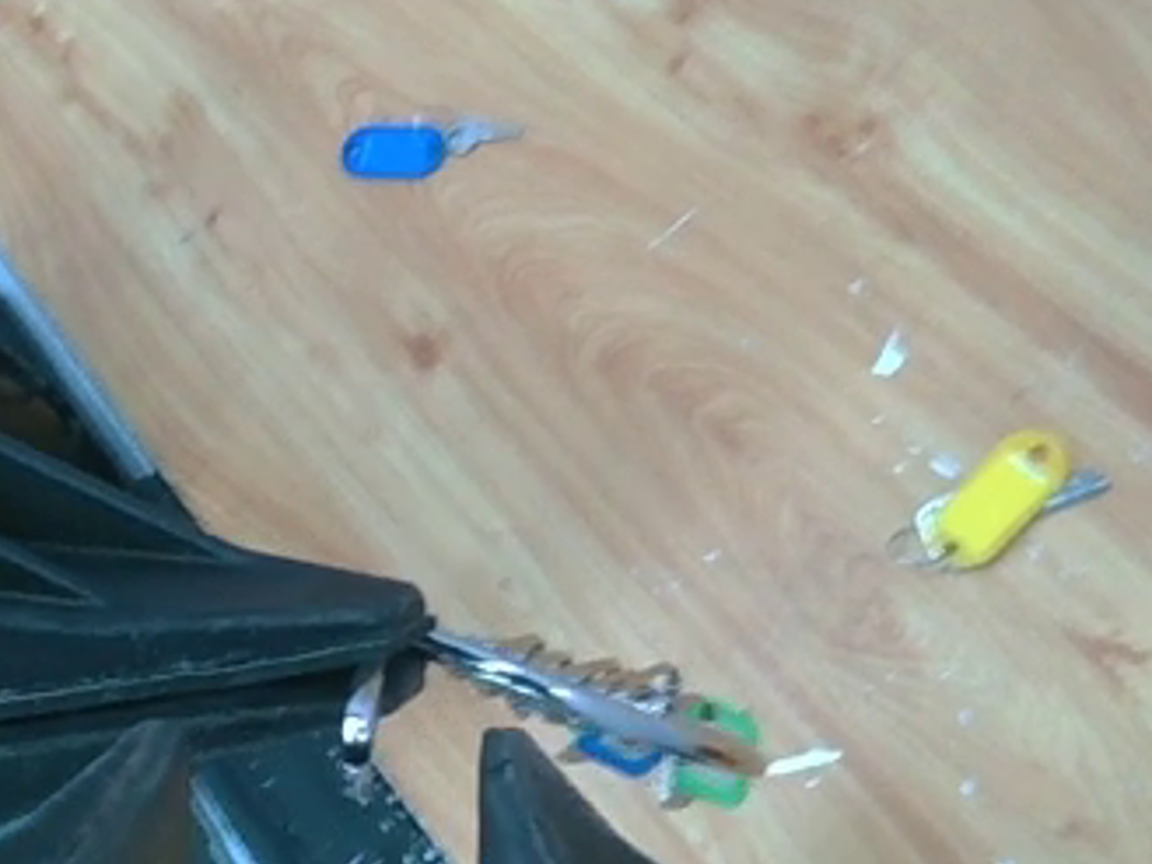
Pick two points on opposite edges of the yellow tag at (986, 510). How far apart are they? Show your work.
Physical span ≈ 5.0 cm
Endpoints: (936, 556), (1061, 444)
Apparent span = √((1061 - 936)² + (556 - 444)²) = 168 px
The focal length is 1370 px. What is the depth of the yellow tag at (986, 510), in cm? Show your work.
Distance = focal length × physical span / apparent span = 1370 × 5.0 / 168 = 40.8 cm
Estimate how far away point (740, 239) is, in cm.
48.1
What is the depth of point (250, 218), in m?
0.59
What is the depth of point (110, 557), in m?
0.19
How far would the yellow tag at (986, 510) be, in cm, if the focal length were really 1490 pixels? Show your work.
Distance = focal length × physical span / apparent span = 1490 × 5.0 / 168 = 44.3 cm
